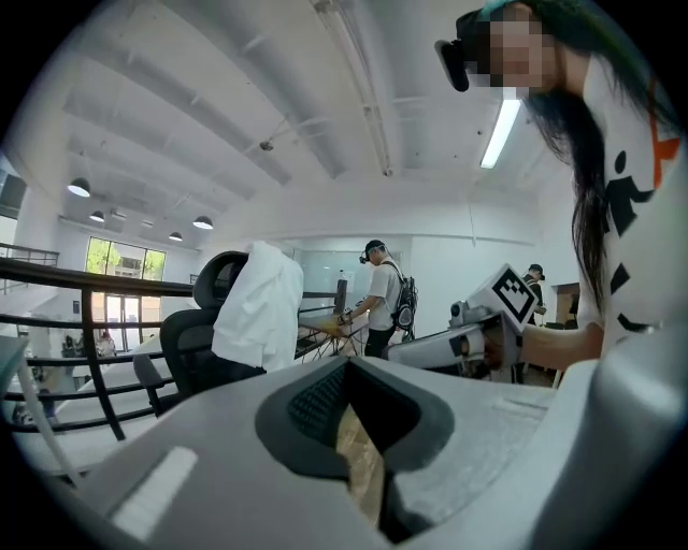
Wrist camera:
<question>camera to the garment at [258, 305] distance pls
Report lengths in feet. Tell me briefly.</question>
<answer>1.0 feet.</answer>
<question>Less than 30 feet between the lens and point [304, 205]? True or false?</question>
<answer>true</answer>
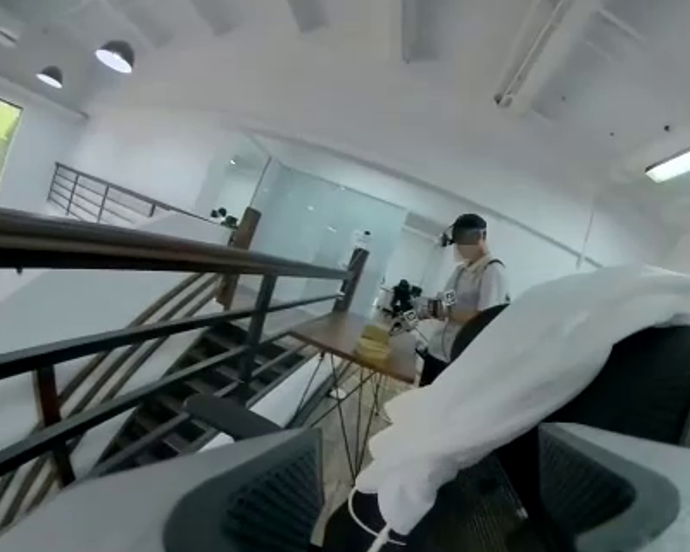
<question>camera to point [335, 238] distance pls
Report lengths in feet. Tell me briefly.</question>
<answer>15.0 feet.</answer>
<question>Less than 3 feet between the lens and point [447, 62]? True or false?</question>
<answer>false</answer>
